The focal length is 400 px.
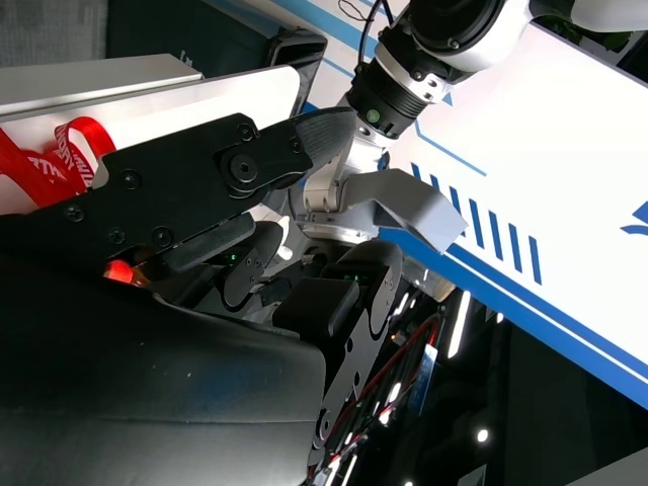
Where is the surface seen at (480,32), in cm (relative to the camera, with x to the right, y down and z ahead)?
(11.4, -15.8, 29.3)

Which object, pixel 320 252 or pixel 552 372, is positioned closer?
pixel 320 252

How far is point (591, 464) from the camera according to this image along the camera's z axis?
94.56 inches

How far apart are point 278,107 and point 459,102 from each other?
615 mm

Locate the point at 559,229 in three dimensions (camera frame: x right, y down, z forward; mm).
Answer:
(613, -43, 1046)

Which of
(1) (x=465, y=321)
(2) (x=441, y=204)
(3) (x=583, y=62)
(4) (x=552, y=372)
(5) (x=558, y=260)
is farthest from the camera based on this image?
(1) (x=465, y=321)

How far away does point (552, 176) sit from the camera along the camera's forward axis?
0.992 meters

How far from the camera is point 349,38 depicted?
107.2 cm

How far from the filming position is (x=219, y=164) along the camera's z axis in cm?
8.4

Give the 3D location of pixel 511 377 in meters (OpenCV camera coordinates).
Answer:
(1.633, 1.163, 3.503)

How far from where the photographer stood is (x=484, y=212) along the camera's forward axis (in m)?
1.126

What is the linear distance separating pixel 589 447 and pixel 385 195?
118.79 inches

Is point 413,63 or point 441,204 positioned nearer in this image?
point 441,204

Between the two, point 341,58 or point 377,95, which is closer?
point 377,95

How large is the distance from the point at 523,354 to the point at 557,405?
0.685 m

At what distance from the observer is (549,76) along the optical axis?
90.3cm

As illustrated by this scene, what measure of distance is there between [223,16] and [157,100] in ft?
2.538

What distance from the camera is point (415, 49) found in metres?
0.341

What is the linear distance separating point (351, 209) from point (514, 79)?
81.7cm

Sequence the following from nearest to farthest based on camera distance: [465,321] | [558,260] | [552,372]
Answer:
[558,260] → [552,372] → [465,321]

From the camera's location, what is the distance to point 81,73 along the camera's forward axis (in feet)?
1.007

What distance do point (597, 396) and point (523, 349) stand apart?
91.2 cm

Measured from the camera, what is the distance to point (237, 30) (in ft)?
3.221
